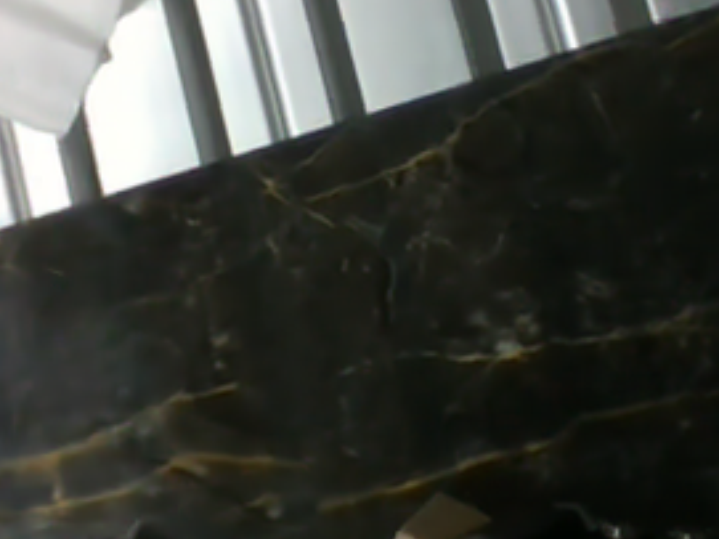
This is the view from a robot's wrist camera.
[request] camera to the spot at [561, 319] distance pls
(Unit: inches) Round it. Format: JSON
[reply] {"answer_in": 12}
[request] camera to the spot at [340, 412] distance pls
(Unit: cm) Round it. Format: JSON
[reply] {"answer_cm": 32}
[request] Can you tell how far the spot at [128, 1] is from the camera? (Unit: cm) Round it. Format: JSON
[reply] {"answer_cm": 34}
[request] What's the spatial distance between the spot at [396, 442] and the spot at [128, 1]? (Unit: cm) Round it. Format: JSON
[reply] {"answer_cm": 15}
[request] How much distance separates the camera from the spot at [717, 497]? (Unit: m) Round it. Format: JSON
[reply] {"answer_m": 0.30}
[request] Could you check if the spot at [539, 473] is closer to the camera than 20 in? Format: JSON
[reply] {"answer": true}
